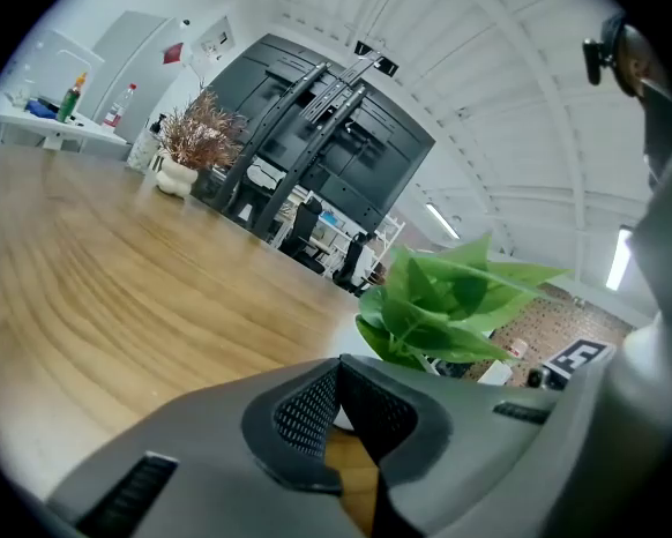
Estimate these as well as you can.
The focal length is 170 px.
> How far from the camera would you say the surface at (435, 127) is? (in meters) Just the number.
1.697
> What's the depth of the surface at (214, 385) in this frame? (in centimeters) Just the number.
9.4
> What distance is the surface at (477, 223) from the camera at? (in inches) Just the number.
116.5
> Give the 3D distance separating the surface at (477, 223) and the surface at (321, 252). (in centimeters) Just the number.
323.3
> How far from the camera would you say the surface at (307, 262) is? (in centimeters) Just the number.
196.4
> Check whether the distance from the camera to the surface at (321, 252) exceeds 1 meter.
Yes.
